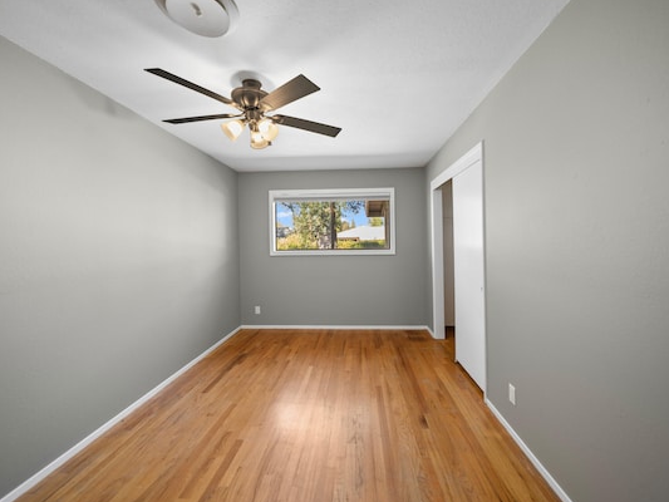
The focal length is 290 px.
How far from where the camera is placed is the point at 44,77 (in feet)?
5.64

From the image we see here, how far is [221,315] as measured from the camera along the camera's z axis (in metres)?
3.93

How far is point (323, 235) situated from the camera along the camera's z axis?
449 cm

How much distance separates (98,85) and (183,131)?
2.76 feet

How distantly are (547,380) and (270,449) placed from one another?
5.48 ft

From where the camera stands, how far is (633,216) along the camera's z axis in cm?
105

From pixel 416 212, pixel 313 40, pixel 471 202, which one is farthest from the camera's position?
pixel 416 212

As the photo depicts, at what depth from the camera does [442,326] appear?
3.93m

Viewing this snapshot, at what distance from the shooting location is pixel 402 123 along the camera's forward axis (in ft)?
8.77

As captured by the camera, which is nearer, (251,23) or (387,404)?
(251,23)

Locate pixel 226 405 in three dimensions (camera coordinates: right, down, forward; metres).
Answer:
(-0.86, 1.24, 2.40)

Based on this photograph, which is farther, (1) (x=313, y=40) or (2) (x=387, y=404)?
(2) (x=387, y=404)

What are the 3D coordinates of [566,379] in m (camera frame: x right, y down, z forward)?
(1.14, 0.63, 1.43)

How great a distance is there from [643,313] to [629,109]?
2.41 feet

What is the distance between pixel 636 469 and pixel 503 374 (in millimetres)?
997

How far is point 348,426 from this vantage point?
6.88 feet

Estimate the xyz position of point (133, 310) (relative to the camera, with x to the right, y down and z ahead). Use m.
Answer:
(-1.62, 0.48, 2.41)

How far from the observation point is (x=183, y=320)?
10.2ft

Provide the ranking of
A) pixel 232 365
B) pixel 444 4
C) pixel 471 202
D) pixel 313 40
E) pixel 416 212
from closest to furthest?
pixel 444 4
pixel 313 40
pixel 471 202
pixel 232 365
pixel 416 212

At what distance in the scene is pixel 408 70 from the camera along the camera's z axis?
1.83 metres

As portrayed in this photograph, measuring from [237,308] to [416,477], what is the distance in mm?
3422

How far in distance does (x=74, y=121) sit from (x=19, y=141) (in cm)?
39

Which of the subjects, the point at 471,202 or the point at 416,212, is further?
the point at 416,212
